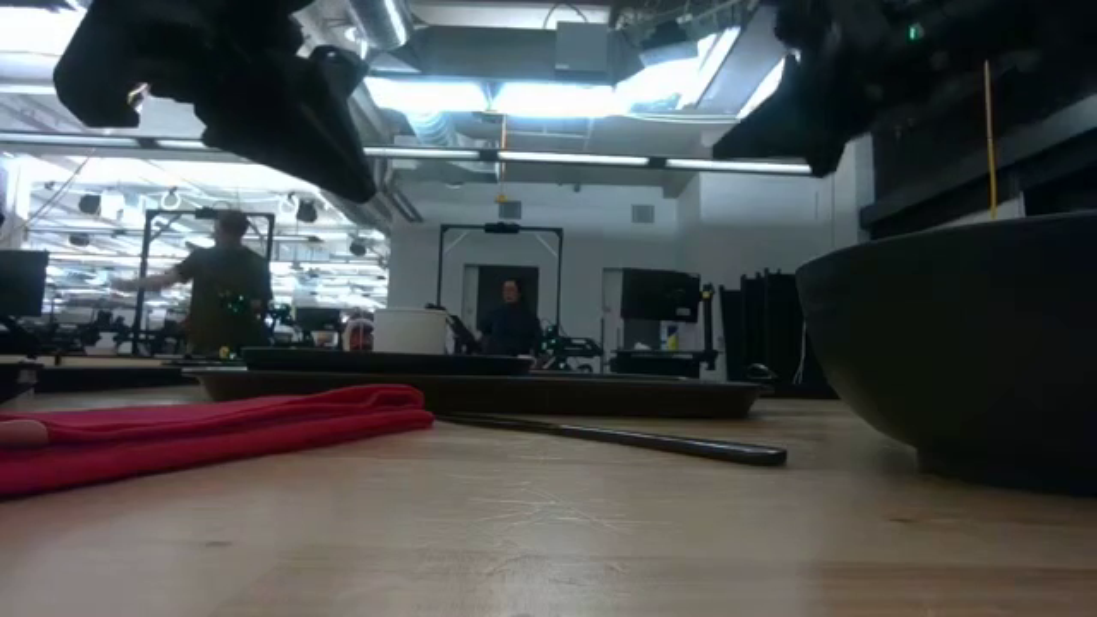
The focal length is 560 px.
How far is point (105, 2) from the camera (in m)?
0.200
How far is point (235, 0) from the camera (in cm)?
25.9
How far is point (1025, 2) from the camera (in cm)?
34.0
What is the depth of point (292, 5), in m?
0.295
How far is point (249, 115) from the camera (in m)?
0.276
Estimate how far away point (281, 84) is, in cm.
27.0
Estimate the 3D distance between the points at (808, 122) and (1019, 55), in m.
0.149
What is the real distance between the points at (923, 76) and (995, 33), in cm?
4.4
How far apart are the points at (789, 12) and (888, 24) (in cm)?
11.7
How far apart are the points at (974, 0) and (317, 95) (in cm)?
39.7
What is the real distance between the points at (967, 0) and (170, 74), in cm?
44.3
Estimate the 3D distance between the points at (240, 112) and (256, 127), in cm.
1.7
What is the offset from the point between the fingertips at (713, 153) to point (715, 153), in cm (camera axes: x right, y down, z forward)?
0.0, 0.1, -0.5
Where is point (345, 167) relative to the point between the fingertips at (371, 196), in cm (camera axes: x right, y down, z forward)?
-1.0, -1.3, -1.2
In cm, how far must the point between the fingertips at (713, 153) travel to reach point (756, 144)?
3.2
